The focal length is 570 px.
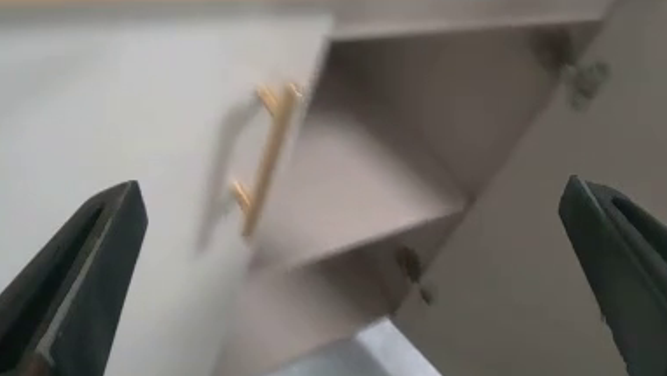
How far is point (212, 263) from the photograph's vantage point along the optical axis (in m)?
0.474

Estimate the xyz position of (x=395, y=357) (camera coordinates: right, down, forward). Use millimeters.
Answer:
(115, 315, 1048)

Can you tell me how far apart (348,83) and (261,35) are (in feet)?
1.971

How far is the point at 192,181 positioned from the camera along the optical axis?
1.227ft

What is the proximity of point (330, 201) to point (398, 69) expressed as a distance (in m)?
0.250

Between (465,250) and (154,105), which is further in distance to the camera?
(465,250)

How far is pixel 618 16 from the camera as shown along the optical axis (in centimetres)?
58.4

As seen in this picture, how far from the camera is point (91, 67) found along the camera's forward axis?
0.261m

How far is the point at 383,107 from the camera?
0.887 meters

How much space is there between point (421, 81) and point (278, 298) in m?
0.398

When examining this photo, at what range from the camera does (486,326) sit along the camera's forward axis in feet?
2.698

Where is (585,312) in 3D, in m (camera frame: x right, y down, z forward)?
(0.311, 0.153, 0.703)

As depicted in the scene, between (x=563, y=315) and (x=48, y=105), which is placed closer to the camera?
(x=48, y=105)

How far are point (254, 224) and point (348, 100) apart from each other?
488mm

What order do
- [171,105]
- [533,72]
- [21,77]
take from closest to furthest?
1. [21,77]
2. [171,105]
3. [533,72]

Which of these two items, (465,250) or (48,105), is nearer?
(48,105)

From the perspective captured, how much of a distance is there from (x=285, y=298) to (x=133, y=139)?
634 mm

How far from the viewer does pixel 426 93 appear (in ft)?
2.660

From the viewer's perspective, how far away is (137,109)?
298 mm

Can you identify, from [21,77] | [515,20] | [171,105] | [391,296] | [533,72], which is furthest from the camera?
[391,296]

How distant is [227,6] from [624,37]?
18.05 inches

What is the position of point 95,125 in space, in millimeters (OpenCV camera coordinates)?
(-120, -32, 286)

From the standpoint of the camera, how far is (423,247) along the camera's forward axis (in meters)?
0.871
